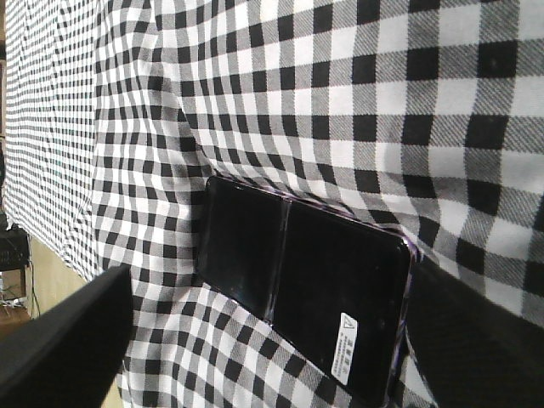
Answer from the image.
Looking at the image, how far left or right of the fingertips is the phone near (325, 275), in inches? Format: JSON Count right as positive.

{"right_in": 1.0}

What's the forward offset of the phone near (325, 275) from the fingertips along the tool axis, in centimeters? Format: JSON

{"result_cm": 6.6}

